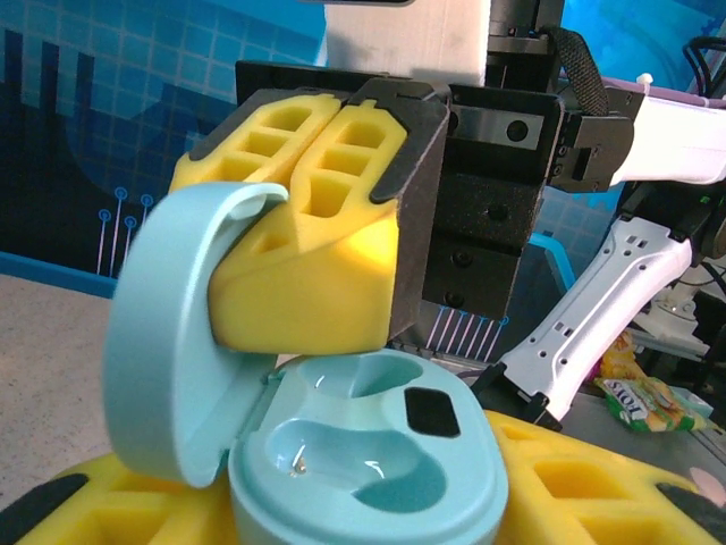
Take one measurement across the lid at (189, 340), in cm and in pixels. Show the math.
Physical size ≈ 4.0 cm
Edge pixels: (180, 481), (199, 185)
Size in the image = √((199 − 180)² + (481 − 185)²) = 297 px
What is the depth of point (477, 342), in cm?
75.7
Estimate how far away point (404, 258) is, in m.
0.093
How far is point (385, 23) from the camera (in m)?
0.137
